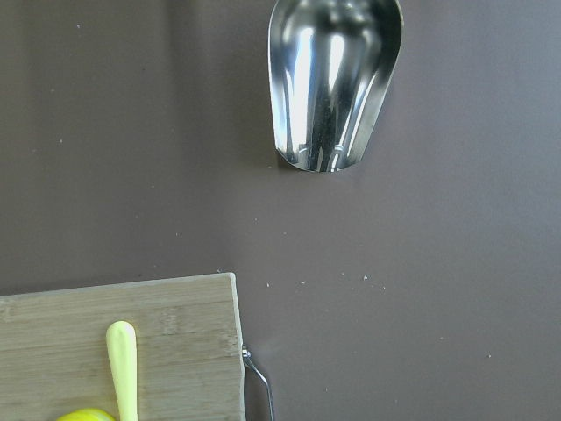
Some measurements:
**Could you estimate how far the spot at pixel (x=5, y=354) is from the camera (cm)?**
32.5 cm

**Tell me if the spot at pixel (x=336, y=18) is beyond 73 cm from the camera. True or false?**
false

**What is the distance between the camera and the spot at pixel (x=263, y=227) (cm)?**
33.7 cm

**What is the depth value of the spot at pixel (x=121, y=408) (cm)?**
31.7 cm

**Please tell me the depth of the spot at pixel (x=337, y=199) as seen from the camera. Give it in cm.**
33.6 cm

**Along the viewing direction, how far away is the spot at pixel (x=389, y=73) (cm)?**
30.4 cm

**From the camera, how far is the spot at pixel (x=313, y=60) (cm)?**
31.3 cm

